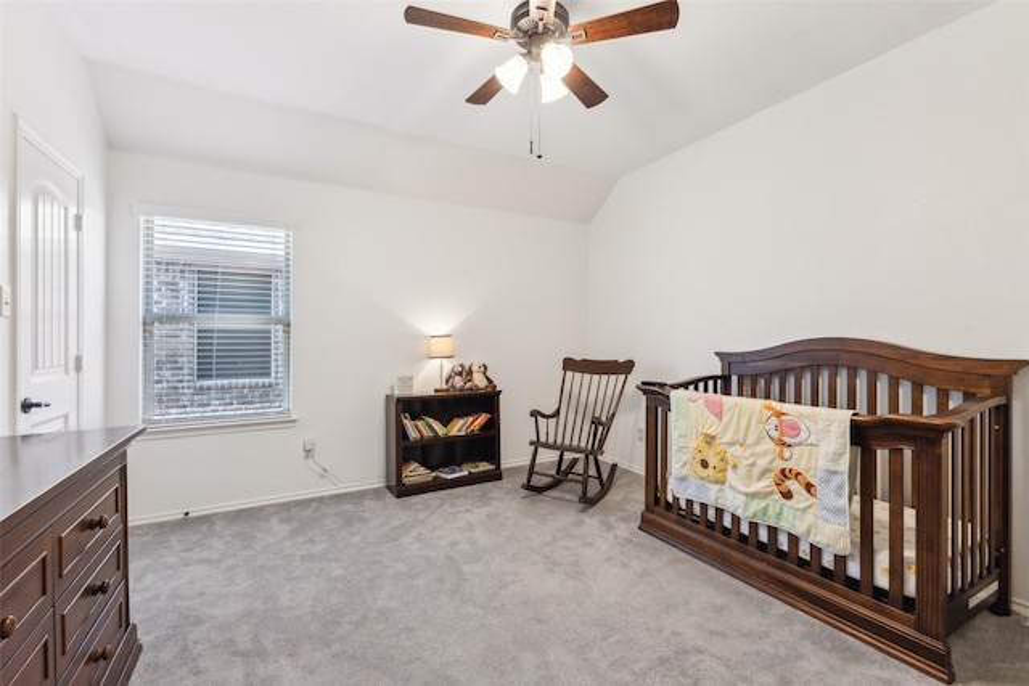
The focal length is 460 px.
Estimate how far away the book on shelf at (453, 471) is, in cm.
365.0
